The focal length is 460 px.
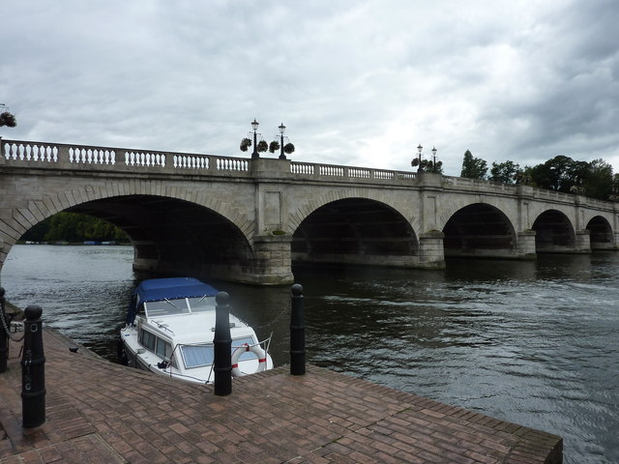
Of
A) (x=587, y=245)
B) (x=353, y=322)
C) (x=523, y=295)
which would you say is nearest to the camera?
(x=353, y=322)

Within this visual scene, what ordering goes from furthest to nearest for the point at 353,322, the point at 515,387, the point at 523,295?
the point at 523,295, the point at 353,322, the point at 515,387

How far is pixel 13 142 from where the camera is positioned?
1808 cm

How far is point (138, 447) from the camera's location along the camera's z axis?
4.41 meters

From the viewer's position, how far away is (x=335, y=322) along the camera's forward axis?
16500mm

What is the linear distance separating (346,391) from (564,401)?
5371 mm

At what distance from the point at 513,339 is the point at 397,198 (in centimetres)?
1960

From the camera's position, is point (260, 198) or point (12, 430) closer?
point (12, 430)

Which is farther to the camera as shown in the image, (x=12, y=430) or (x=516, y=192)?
(x=516, y=192)

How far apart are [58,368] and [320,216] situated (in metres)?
33.4

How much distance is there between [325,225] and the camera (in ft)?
139

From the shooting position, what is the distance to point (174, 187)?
22219mm

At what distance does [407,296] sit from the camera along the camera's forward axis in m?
22.1

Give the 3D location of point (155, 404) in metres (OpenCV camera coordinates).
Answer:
(-1.86, 2.08, 5.52)

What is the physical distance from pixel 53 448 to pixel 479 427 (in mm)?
4311

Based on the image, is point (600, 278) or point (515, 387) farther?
point (600, 278)

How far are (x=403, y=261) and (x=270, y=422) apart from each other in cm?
3080

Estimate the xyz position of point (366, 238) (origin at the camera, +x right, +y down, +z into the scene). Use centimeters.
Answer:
(482, 54, 3903)

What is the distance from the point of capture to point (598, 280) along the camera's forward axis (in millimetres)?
27188

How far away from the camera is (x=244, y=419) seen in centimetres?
511

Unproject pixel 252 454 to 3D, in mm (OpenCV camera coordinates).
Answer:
(-530, 2087, 4289)

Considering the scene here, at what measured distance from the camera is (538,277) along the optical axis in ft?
96.2

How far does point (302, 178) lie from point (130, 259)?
130ft
